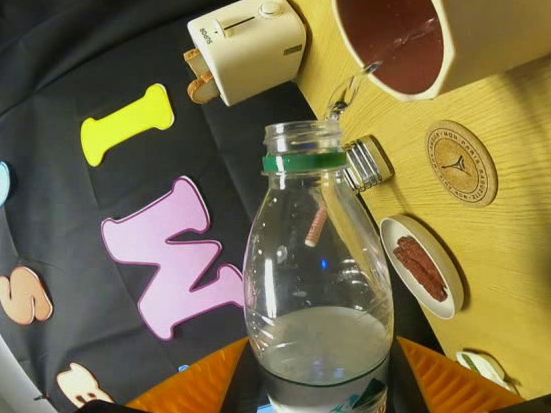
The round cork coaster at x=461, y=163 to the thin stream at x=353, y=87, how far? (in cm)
19.8 centimeters
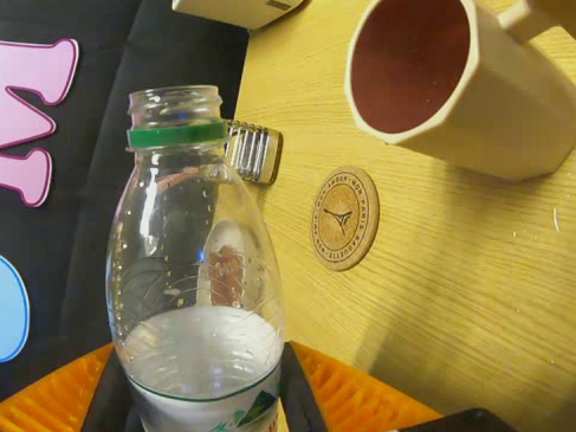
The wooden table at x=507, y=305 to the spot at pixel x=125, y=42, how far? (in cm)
73.9 centimeters
